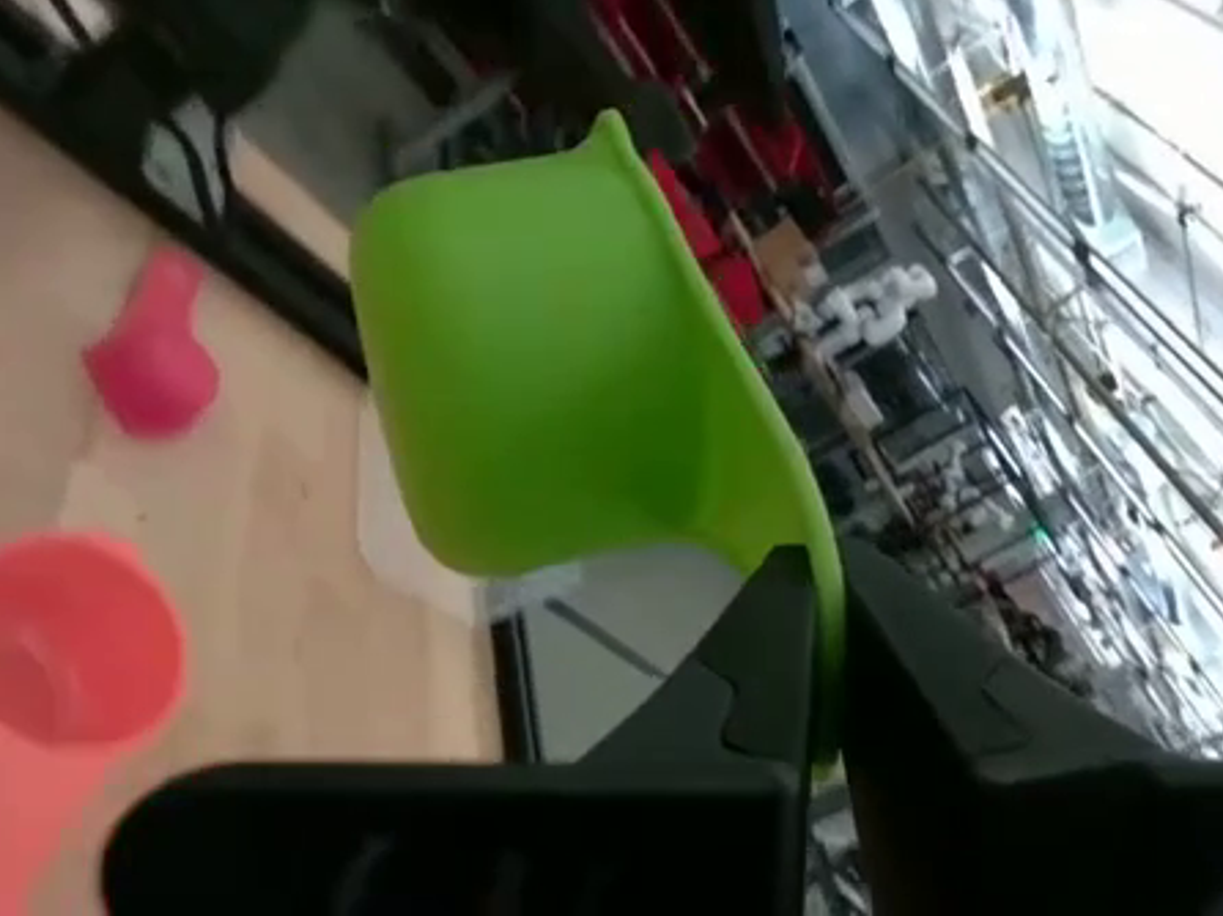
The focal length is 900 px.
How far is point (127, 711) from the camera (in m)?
0.319
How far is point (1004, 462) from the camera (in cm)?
523.6
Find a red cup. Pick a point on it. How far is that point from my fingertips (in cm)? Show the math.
Where the fingertips would meet: pixel (806, 580), depth: about 10.9 cm
Red cup: pixel (152, 366), depth: about 43.8 cm
Forward = object depth - fingertip depth = 43.8 - 10.9 = 32.9 cm
Right of the fingertips: about -29.1 cm
Down from the fingertips: about -4.9 cm
Straight-line distance = sqrt(forward^2 + right^2 + down^2) = sqrt(32.9^2 + (-29.1)^2 + (-4.9)^2) = 44.2 cm
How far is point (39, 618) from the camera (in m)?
0.326
